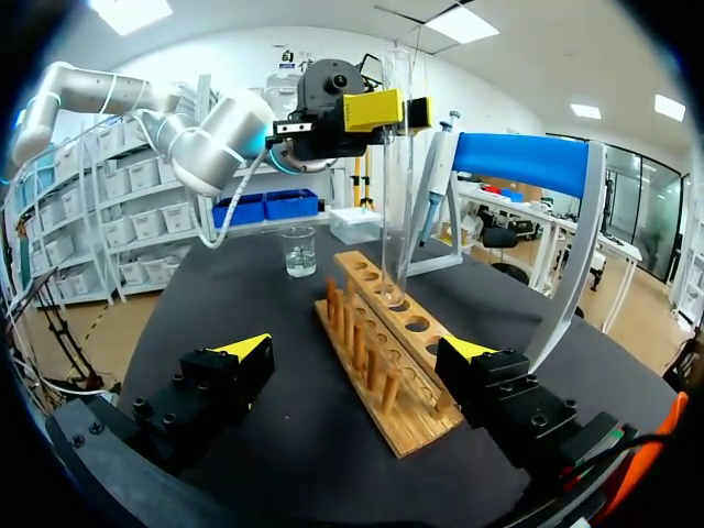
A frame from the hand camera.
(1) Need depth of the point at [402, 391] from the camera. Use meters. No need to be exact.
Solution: Approximately 0.19 meters
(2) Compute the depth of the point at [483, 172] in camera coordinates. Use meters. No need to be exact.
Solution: Approximately 0.28 meters
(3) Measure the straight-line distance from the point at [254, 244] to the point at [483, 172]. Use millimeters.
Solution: Approximately 568 millimeters
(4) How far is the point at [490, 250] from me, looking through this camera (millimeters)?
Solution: Approximately 2359 millimeters
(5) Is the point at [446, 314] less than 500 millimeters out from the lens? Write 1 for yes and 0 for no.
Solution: 1
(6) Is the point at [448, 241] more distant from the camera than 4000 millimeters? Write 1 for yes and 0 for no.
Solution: 0
